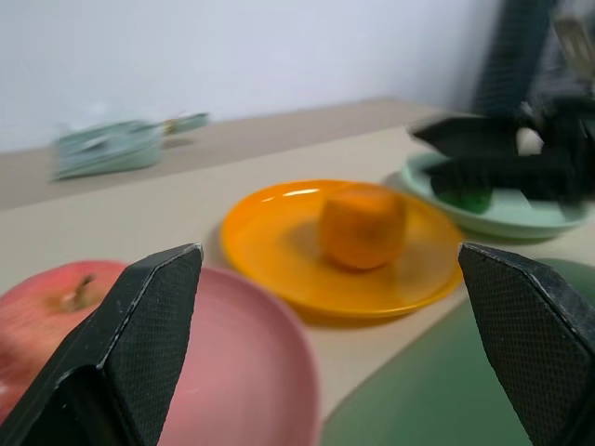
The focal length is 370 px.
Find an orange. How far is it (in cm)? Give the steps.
Location: (362, 227)
Edge pixels: (318, 228), (405, 228)
Size in pixels = 405 - 318 = 87 px
Physical size ≈ 6.6 cm
Distance = focal length · physical size / size in pixels = 370 · 6.6 / 87 = 28.1 cm
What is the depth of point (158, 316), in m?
0.073
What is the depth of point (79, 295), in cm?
16.3
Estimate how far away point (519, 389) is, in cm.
7.4
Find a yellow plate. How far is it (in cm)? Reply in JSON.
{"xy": [279, 250], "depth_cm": 30.3}
